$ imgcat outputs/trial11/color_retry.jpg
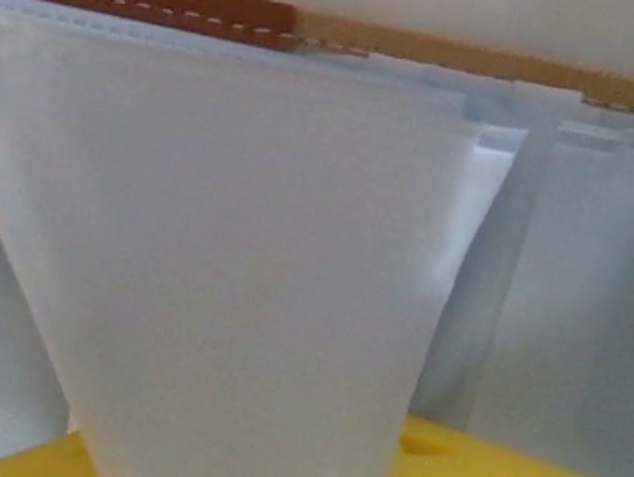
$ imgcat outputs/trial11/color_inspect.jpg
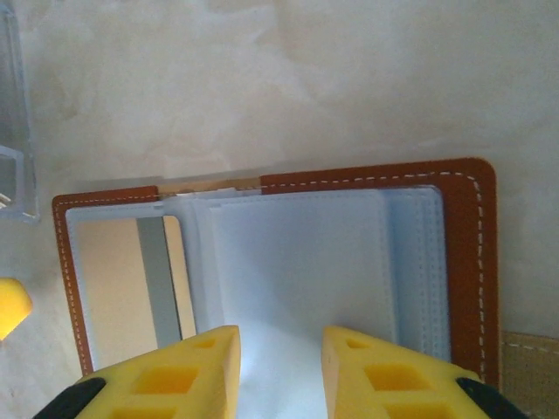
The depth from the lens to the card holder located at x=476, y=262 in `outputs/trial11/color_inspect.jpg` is 8 cm.
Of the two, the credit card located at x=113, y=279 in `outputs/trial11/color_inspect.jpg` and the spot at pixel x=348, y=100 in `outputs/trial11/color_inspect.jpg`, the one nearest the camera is the spot at pixel x=348, y=100 in `outputs/trial11/color_inspect.jpg`.
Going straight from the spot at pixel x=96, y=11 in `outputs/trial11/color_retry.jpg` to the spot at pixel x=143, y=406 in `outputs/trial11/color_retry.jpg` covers 5 cm.
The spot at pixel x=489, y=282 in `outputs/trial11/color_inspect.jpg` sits 8 cm from the camera.
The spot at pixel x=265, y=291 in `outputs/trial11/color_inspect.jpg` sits 10 cm from the camera.
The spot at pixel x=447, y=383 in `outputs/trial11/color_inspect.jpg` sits 6 cm from the camera.
